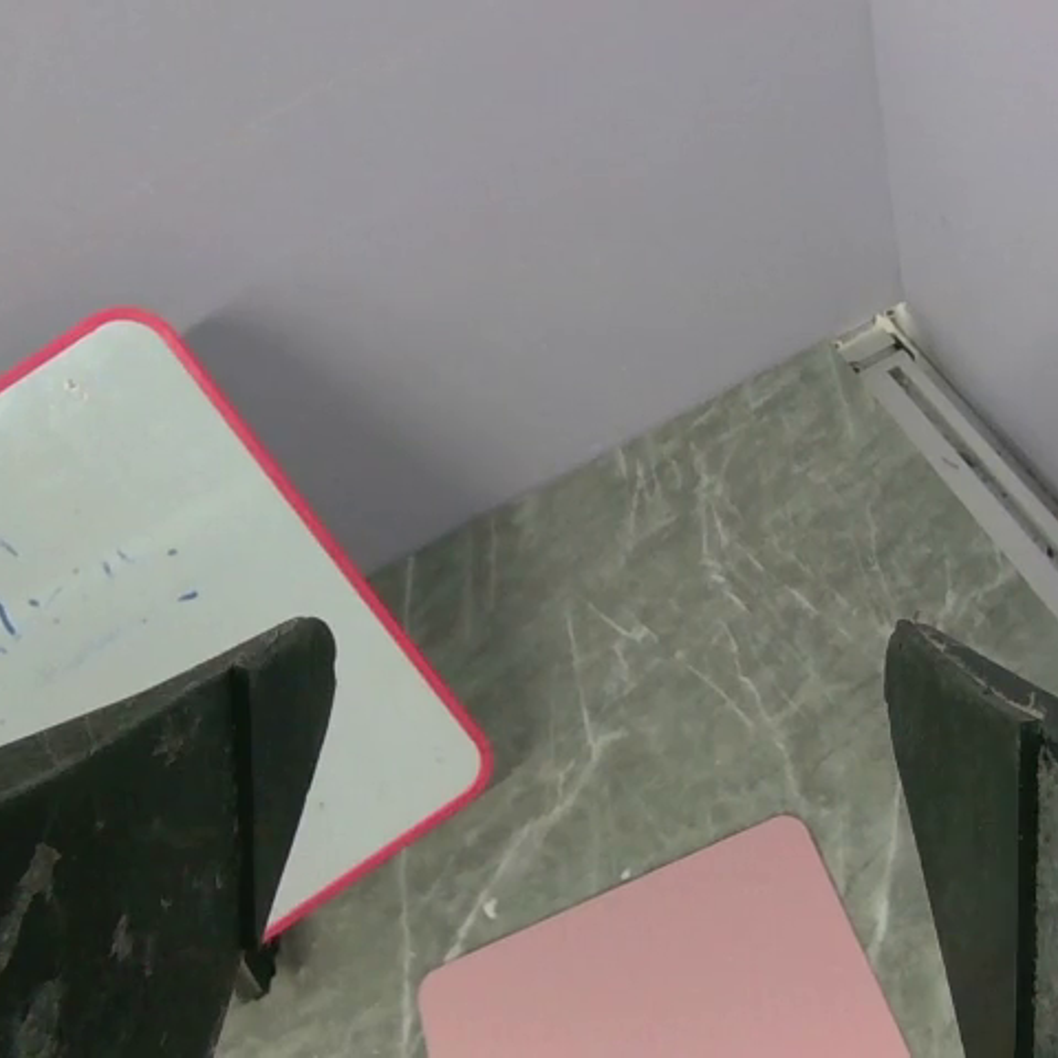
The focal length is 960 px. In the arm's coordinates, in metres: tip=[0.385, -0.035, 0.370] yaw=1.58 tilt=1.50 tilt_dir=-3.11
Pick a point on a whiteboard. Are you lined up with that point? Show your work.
Whiteboard: pixel (78, 538)
Spot straight below the gripper: (860, 1019)
Error right in the picture: about -0.320 m
Error up in the picture: about 0.186 m
Picture right, in the arm's axes = (cos(yaw), sin(yaw)) = (cos(1.58), sin(1.58)) = (-0.009, 1.000)
Picture up, in the arm's axes = (-sin(yaw), cos(yaw)) = (-1.000, -0.009)
Move = error right * picture right + error up * picture up = -0.320 * (-0.009, 1.000) + 0.186 * (-1.000, -0.009) = (-0.183, -0.322) m
Goal = tip + move = (0.385, -0.035) + (-0.183, -0.322) = (0.202, -0.357) m
Distance to move = sqrt((-0.183)^2 + (-0.322)^2) = 0.370 m
Lined up (within 0.02 m)? 0.370 >= 0.02, so no
